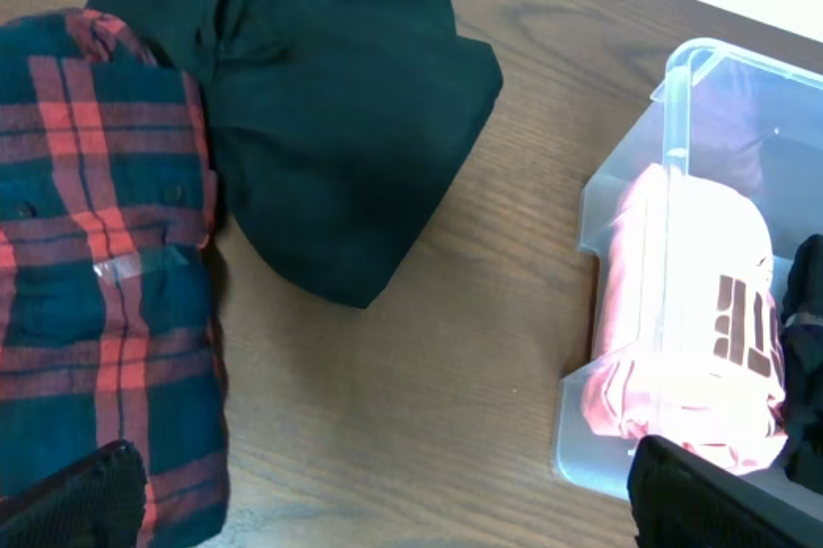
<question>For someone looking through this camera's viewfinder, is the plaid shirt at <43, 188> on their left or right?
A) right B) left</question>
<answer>B) left</answer>
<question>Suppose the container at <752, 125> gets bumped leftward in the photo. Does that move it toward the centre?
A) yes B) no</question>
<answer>A) yes</answer>
